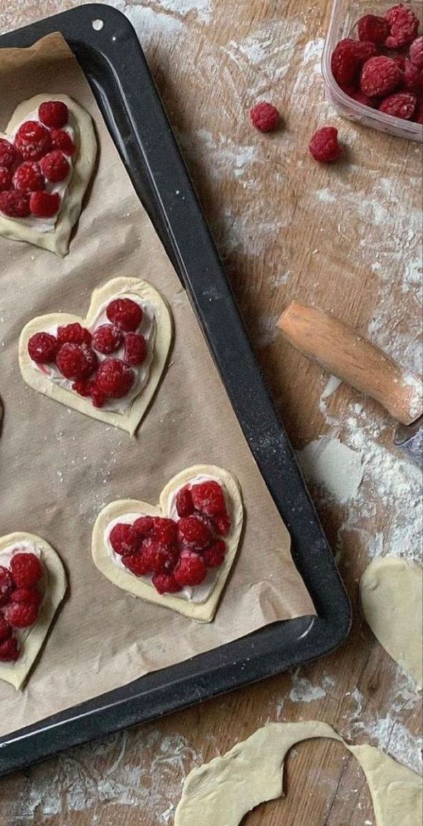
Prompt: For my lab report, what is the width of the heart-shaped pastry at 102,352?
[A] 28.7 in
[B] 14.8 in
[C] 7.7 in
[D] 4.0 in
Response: D

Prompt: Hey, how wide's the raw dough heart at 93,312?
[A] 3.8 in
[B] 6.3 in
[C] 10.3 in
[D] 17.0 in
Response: A

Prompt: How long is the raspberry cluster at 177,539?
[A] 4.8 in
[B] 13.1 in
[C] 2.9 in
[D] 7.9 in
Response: C

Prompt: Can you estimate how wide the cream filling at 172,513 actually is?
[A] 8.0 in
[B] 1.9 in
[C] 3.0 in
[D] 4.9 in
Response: C

